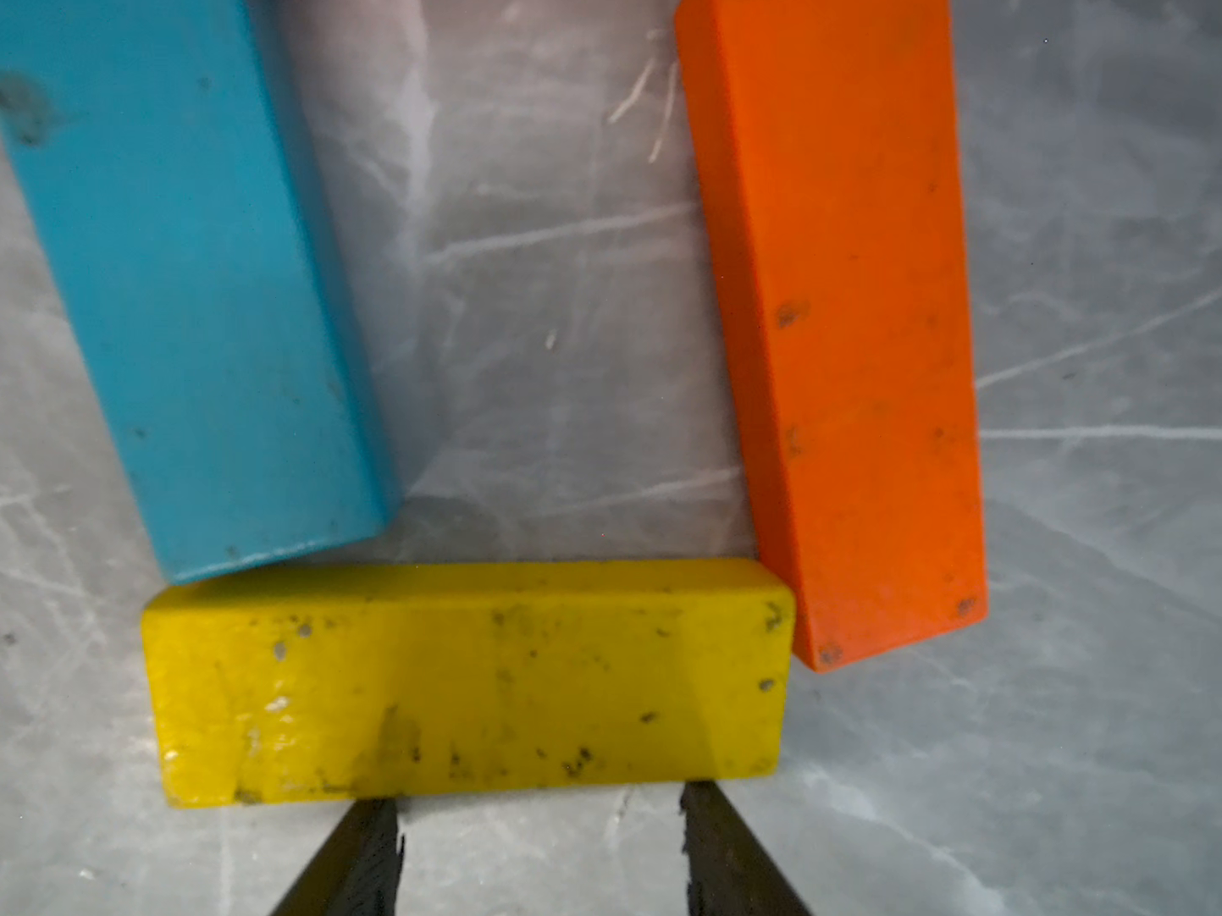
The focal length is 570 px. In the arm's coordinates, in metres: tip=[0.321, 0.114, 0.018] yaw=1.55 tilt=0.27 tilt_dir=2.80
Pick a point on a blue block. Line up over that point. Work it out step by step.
Blue block: at (140, 90)
Going straight down, the gripper lands at: (543, 777)
Error right in the image ≈ -0.047 m
Error up in the image ≈ 0.095 m
Image right, in the arm's axes = (cos(yaw), sin(yaw)) = (cos(1.55), sin(1.55)) = (0.021, 1.000)
Image up, in the arm's axes = (-sin(yaw), cos(yaw)) = (-1.000, 0.021)
Move = error right × image right + error up × image up = -0.047 × (0.021, 1.000) + 0.095 × (-1.000, 0.021) = (-0.096, -0.045) m
New position = tip + move = (0.321, 0.114) + (-0.096, -0.045) = (0.225, 0.069) m
Length of the move = √((-0.096)² + (-0.045)²) = 0.106 m
Already lined up (within 0.02 m)? 0.106 ≥ 0.02, so no
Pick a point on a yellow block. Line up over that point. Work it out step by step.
Yellow block: at (366, 679)
Going straight down, the gripper lands at: (543, 777)
Error right in the image ≈ -0.026 m
Error up in the image ≈ 0.028 m
Image right, in the arm's axes = (cos(yaw), sin(yaw)) = (cos(1.55), sin(1.55)) = (0.021, 1.000)
Image up, in the arm's axes = (-sin(yaw), cos(yaw)) = (-1.000, 0.021)
Move = error right × image right + error up × image up = -0.026 × (0.021, 1.000) + 0.028 × (-1.000, 0.021) = (-0.029, -0.025) m
New position = tip + move = (0.321, 0.114) + (-0.029, -0.025) = (0.292, 0.089) m
Length of the move = √((-0.029)² + (-0.025)²) = 0.038 m
Already lined up (within 0.02 m)? 0.038 ≥ 0.02, so no
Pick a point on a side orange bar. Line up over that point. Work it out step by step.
Side orange bar: at (817, 72)
Going straight down, the gripper lands at: (543, 777)
Error right in the image ≈ 0.032 m
Error up in the image ≈ 0.102 m
Image right, in the arm's axes = (cos(yaw), sin(yaw)) = (cos(1.55), sin(1.55)) = (0.021, 1.000)
Image up, in the arm's axes = (-sin(yaw), cos(yaw)) = (-1.000, 0.021)
Move = error right × image right + error up × image up = 0.032 × (0.021, 1.000) + 0.102 × (-1.000, 0.021) = (-0.101, 0.034) m
New position = tip + move = (0.321, 0.114) + (-0.101, 0.034) = (0.220, 0.148) m
Length of the move = √((-0.101)² + 0.034²) = 0.107 m
Already lined up (within 0.02 m)? 0.107 ≥ 0.02, so no
